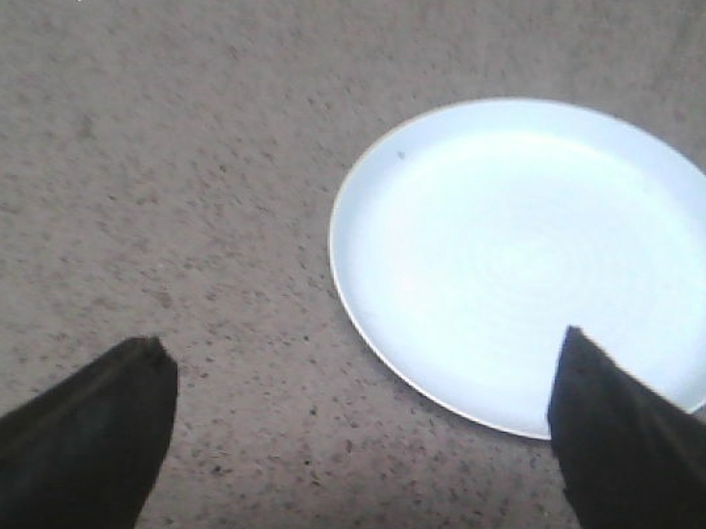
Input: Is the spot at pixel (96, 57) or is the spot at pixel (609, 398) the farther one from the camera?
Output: spot at pixel (96, 57)
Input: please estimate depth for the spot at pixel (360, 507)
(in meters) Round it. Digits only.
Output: 0.24
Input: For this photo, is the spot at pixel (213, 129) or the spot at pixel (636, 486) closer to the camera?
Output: spot at pixel (636, 486)
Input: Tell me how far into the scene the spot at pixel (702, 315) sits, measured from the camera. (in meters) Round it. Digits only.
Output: 0.28
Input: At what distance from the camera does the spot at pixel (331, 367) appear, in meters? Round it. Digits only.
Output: 0.27
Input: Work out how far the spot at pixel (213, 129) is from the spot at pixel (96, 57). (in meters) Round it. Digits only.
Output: 0.10
